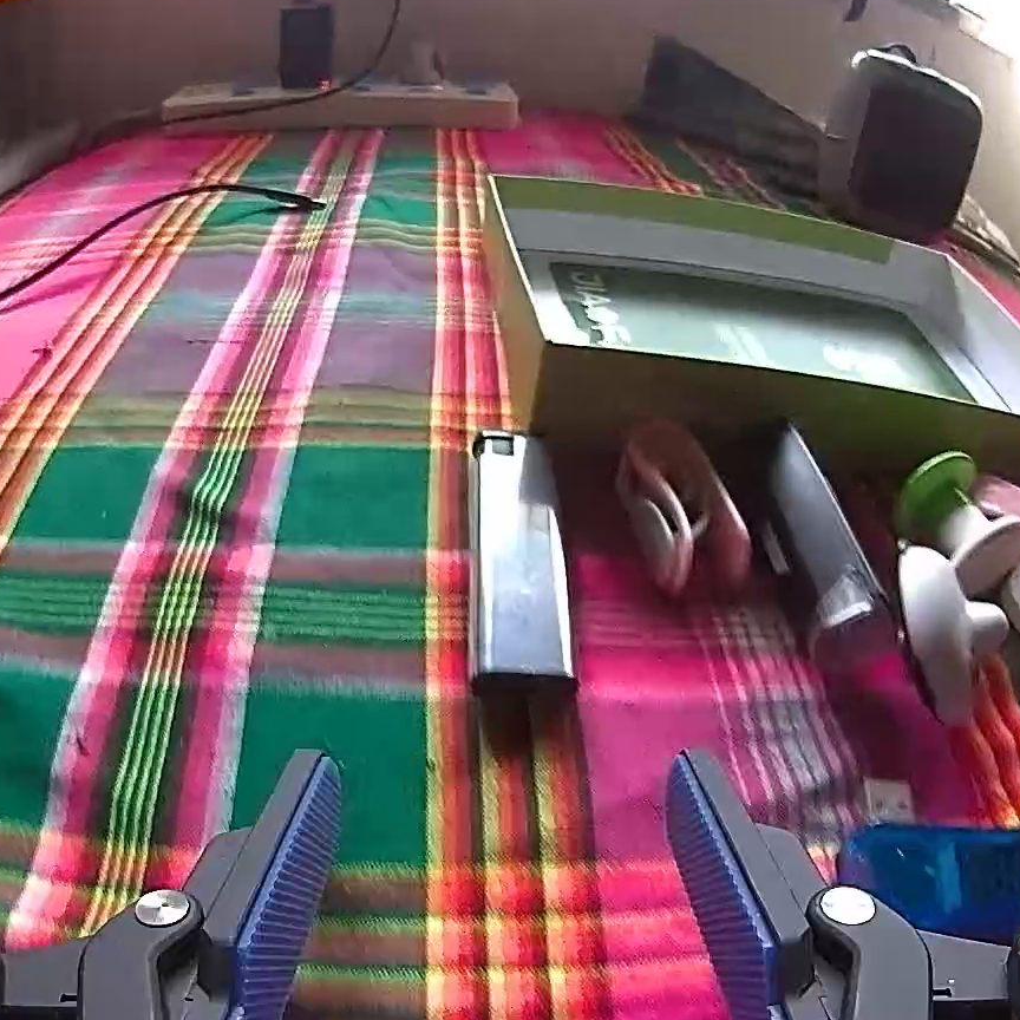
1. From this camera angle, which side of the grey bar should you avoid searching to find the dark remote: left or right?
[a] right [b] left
[b]
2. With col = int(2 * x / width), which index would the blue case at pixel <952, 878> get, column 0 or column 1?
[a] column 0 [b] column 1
[b]
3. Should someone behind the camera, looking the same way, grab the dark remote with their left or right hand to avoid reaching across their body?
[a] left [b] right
[b]
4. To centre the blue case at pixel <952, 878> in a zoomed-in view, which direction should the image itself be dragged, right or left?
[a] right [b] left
[b]
